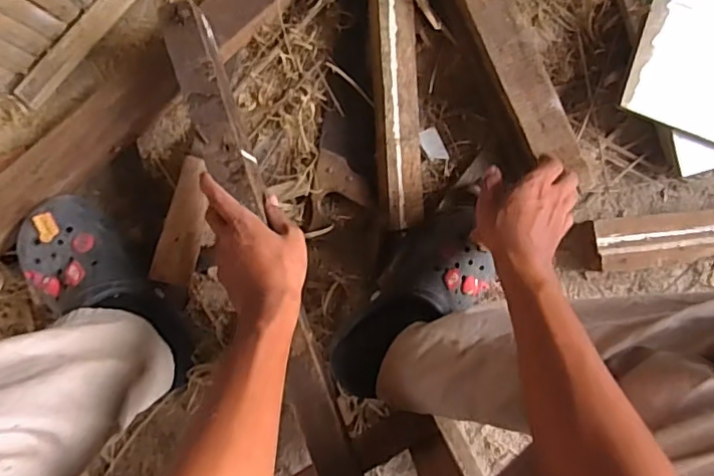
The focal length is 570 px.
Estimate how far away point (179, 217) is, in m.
0.666
